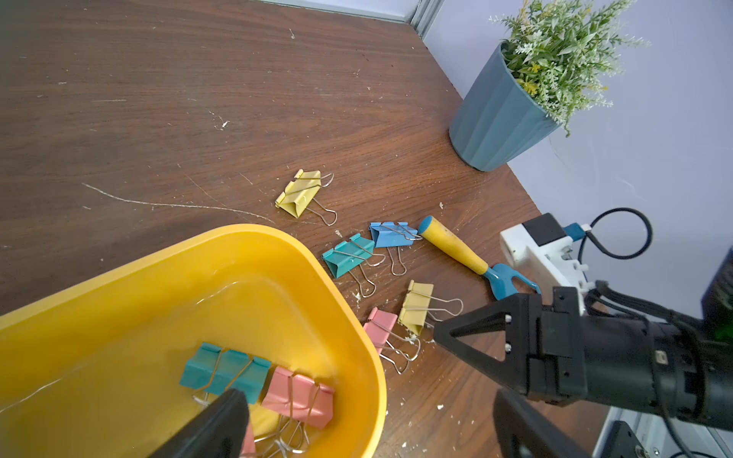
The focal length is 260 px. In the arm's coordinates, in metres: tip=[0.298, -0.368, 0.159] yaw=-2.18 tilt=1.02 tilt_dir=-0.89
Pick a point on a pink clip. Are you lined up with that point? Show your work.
Pink clip: pixel (311, 396)
Spot straight below the gripper: (300, 393)
Error right in the picture ≈ 0.009 m
Error up in the picture ≈ -0.001 m
Picture right, in the arm's axes = (cos(yaw), sin(yaw)) = (cos(-2.18), sin(-2.18)) = (-0.572, -0.820)
Picture up, in the arm's axes = (-sin(yaw), cos(yaw)) = (0.820, -0.572)
Move = error right × picture right + error up × picture up = 0.009 × (-0.572, -0.820) + (-0.001) × (0.820, -0.572) = (-0.006, -0.007) m
Goal = tip + move = (0.298, -0.368) + (-0.006, -0.007) = (0.292, -0.375) m
Length of the move = √((-0.006)² + (-0.007)²) = 0.009 m
Lined up (within 0.02 m)? 0.009 < 0.02, so yes
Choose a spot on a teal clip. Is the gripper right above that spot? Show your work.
Teal clip: pixel (352, 252)
Spot straight below the gripper: (300, 393)
Error right in the picture ≈ 0.039 m
Error up in the picture ≈ 0.119 m
Picture right, in the arm's axes = (cos(yaw), sin(yaw)) = (cos(-2.18), sin(-2.18)) = (-0.572, -0.820)
Picture up, in the arm's axes = (-sin(yaw), cos(yaw)) = (0.820, -0.572)
Move = error right × picture right + error up × picture up = 0.039 × (-0.572, -0.820) + 0.119 × (0.820, -0.572) = (0.075, -0.100) m
Goal = tip + move = (0.298, -0.368) + (0.075, -0.100) = (0.373, -0.468) m
Length of the move = √(0.075² + (-0.100)²) = 0.125 m
Lined up (within 0.02 m)? 0.125 ≥ 0.02, so no
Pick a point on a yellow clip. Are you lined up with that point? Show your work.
Yellow clip: pixel (301, 189)
Spot straight below the gripper: (300, 393)
Error right in the picture ≈ -0.020 m
Error up in the picture ≈ 0.170 m
Picture right, in the arm's axes = (cos(yaw), sin(yaw)) = (cos(-2.18), sin(-2.18)) = (-0.572, -0.820)
Picture up, in the arm's axes = (-sin(yaw), cos(yaw)) = (0.820, -0.572)
Move = error right × picture right + error up × picture up = -0.020 × (-0.572, -0.820) + 0.170 × (0.820, -0.572) = (0.151, -0.081) m
Goal = tip + move = (0.298, -0.368) + (0.151, -0.081) = (0.449, -0.449) m
Length of the move = √(0.151² + (-0.081)²) = 0.171 m
Lined up (within 0.02 m)? 0.171 ≥ 0.02, so no
